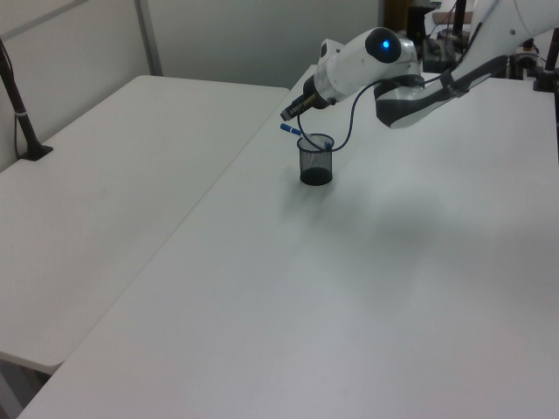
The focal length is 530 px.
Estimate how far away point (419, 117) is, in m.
1.039
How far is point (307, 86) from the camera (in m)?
1.131
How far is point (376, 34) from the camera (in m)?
0.963
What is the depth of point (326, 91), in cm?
107.8
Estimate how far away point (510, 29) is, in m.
0.887
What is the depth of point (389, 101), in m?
1.032
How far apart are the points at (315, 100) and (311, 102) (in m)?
0.015
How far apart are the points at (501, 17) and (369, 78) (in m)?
0.245
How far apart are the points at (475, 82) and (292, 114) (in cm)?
38.3
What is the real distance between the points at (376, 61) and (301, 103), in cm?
23.9
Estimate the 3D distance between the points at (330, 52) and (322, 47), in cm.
3.6
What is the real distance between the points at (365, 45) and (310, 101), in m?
0.208
